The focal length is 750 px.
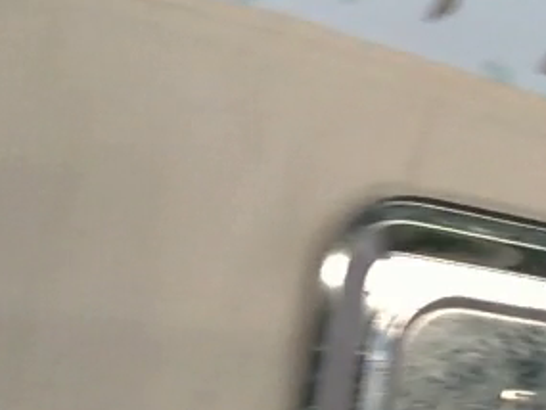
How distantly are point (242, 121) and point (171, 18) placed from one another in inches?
1.70

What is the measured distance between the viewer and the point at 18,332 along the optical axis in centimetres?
27.2

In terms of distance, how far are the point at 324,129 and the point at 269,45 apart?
0.119 feet

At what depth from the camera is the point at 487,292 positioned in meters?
0.290

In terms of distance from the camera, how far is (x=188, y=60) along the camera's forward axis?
0.284m

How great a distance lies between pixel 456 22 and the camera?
0.298 m

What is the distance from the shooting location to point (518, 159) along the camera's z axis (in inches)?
11.66

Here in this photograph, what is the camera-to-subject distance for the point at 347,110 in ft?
0.950

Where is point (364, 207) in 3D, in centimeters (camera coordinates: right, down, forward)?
(3.5, 0.1, 28.6)

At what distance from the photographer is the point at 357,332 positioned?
283 millimetres

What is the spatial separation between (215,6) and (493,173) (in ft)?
0.401

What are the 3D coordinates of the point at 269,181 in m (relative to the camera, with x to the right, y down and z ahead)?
(-0.001, -0.008, 0.284)

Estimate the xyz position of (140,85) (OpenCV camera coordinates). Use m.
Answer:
(-0.046, -0.041, 0.282)

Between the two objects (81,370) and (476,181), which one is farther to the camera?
(476,181)

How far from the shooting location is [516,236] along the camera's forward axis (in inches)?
11.46

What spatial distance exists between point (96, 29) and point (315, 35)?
3.04 inches

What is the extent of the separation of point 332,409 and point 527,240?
4.07 inches

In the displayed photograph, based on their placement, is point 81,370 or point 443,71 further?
point 443,71

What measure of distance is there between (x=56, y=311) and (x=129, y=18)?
0.106 meters

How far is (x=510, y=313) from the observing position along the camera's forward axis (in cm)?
29.1
